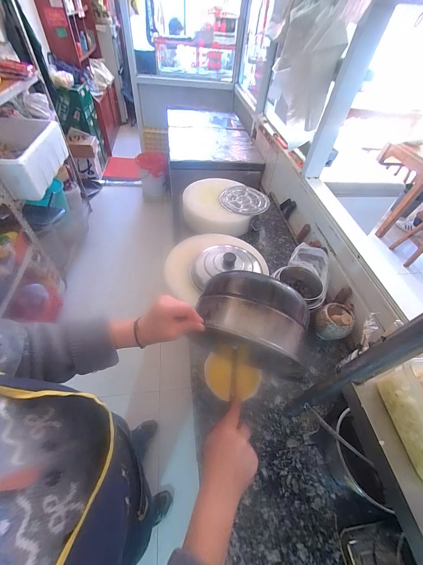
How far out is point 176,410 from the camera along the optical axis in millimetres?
1331

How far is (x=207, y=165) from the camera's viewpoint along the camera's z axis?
1.414 meters

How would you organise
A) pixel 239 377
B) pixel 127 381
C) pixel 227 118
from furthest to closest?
pixel 227 118 → pixel 127 381 → pixel 239 377

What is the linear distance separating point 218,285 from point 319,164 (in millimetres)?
911

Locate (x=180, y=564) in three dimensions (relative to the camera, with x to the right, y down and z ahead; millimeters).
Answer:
(-37, 340, 281)

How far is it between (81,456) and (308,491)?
0.574m

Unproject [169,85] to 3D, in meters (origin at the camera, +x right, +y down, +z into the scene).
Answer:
(-0.394, -1.825, 2.157)

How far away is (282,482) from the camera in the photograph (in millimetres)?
554

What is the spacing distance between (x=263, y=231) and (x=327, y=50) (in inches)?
27.67

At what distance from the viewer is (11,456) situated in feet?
0.631

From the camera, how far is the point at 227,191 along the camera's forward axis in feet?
3.857

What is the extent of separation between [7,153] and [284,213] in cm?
168.3

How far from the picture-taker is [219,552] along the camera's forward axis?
11.18 inches

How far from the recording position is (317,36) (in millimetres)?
875

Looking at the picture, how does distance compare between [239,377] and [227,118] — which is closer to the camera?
[239,377]

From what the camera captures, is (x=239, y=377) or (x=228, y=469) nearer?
(x=228, y=469)

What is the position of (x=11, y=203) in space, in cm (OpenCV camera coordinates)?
(-104.3, -40.9, 120.8)

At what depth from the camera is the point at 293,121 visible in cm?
105.2

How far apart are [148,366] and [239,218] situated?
103.2 centimetres

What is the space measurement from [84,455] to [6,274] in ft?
3.994

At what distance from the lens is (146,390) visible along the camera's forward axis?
54.27 inches

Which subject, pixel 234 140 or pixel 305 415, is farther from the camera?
pixel 234 140

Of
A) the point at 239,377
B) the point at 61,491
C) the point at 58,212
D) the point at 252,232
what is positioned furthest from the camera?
the point at 58,212
